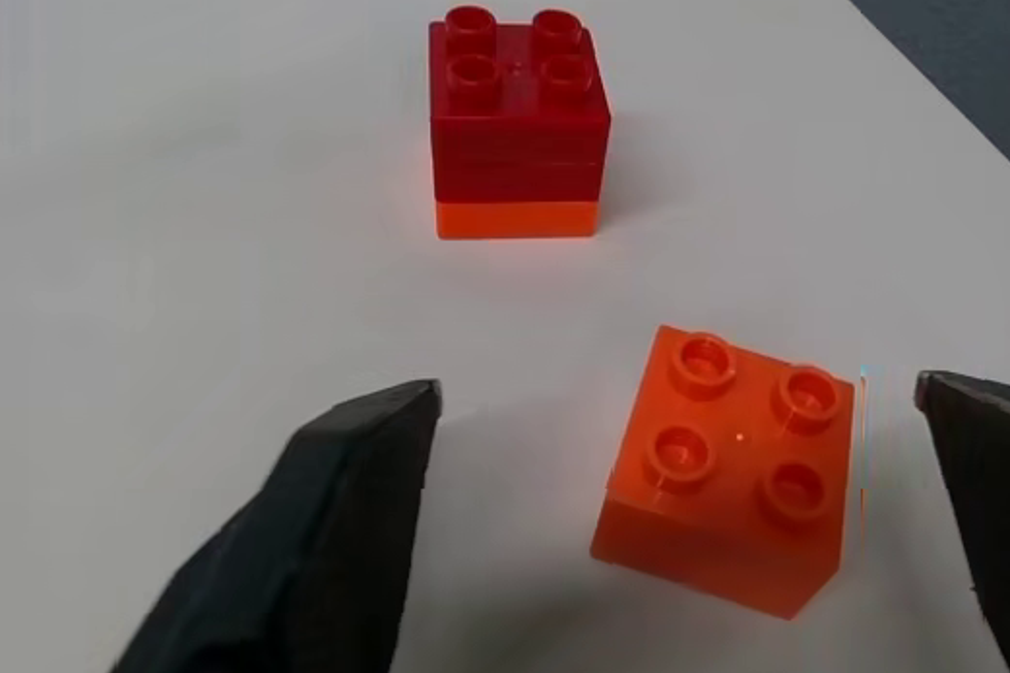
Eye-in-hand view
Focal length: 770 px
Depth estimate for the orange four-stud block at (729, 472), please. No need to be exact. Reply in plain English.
Relative to the camera, the orange four-stud block at (729, 472) sits at a depth of 4 inches.
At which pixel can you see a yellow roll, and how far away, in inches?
The camera can't see the yellow roll from here.
